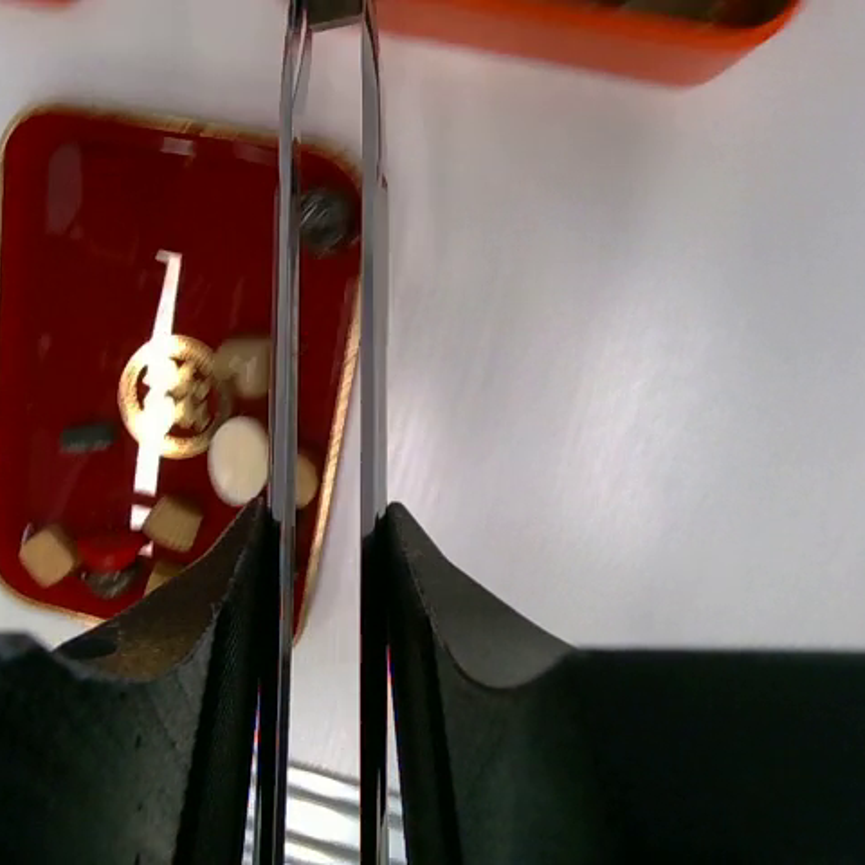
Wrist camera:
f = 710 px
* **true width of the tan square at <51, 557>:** 0.03 metres.
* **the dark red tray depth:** 0.31 metres.
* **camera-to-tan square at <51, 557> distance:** 0.35 metres.
